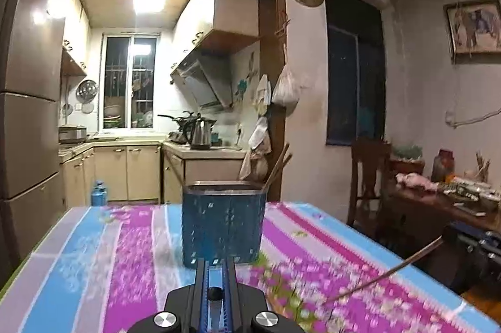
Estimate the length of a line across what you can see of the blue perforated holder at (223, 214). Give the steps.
Physical span ≈ 14.1 cm
Edge pixels: (182, 224), (262, 223)
Apparent span = √((262 − 182)² + (224 − 223)²) = 80 px
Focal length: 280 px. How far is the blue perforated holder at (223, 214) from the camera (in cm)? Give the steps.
Depth = focal length × physical span ÷ apparent span = 280 × 14.1 ÷ 80 = 49.4 cm
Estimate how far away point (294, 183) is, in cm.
179.8
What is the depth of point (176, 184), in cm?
214.1
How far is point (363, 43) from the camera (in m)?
1.867
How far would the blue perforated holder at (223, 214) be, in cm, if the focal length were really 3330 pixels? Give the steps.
Depth = focal length × physical span ÷ apparent span = 3330 × 14.1 ÷ 80 = 586.9 cm
